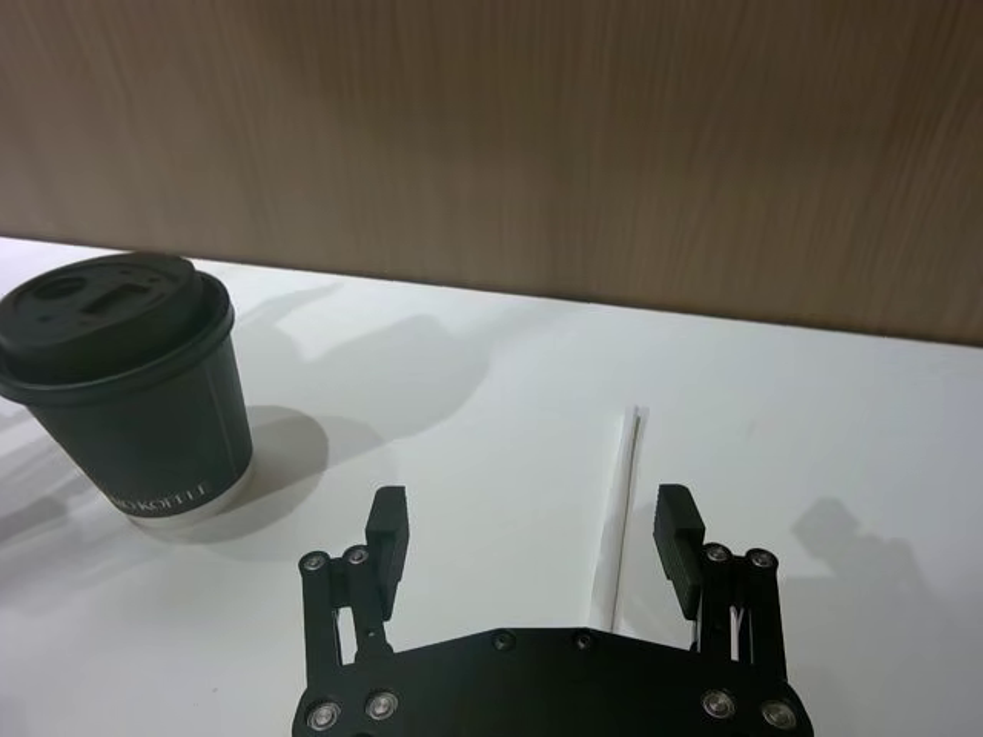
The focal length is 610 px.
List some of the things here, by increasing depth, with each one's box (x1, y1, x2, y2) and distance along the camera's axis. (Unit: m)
1. black coffee cup: [0, 253, 253, 527], 0.215 m
2. white paper straw: [588, 407, 647, 631], 0.254 m

